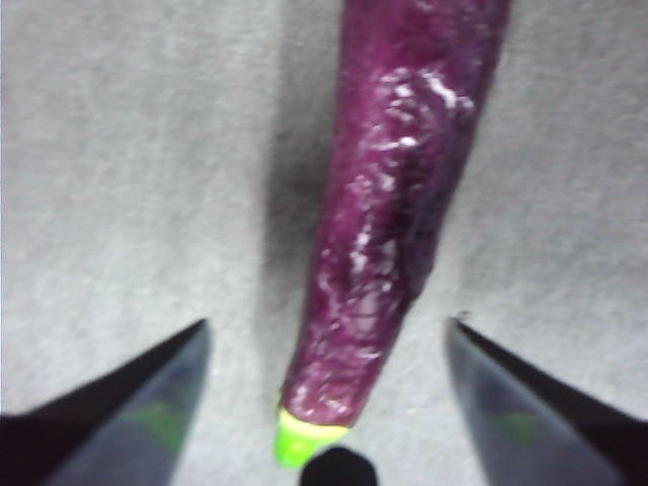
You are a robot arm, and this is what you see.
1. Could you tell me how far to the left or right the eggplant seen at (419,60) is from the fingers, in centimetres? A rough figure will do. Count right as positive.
+2
